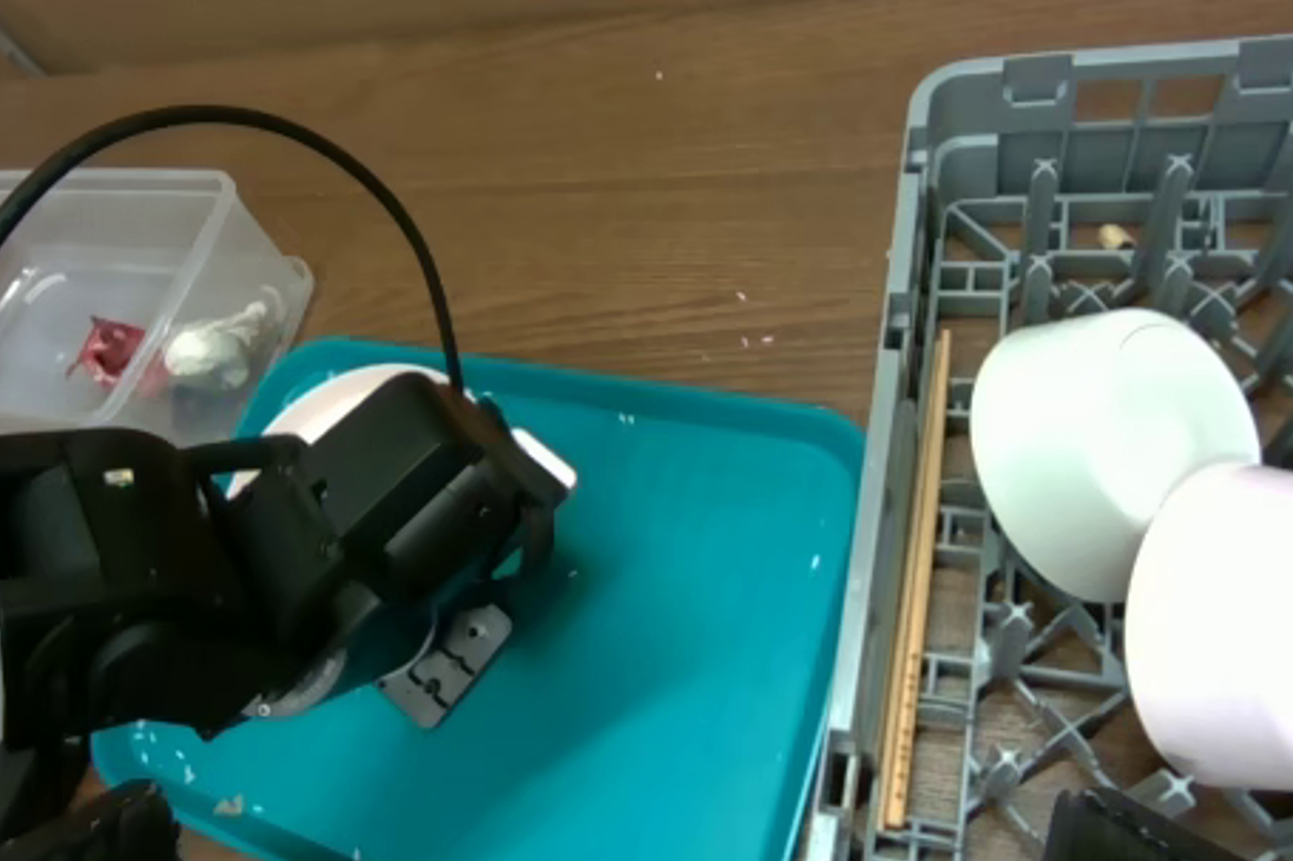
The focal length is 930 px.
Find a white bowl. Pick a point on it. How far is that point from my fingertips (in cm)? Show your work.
Where the fingertips would meet: at (612, 834), depth ≈ 9.5 cm
White bowl: at (1112, 413), depth ≈ 32.5 cm
Forward = object depth − fingertip depth = 32.5 − 9.5 = 23.0 cm
Right of the fingertips ≈ 17.6 cm
Down from the fingertips ≈ -6.4 cm
Total distance = √(forward² + right² + down²) = √(23.0² + 17.6² + (-6.4)²) = 29.7 cm
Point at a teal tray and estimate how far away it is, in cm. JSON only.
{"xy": [561, 831], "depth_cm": 44.2}
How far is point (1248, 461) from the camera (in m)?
0.34
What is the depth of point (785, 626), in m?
0.45
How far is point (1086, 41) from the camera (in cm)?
54.6
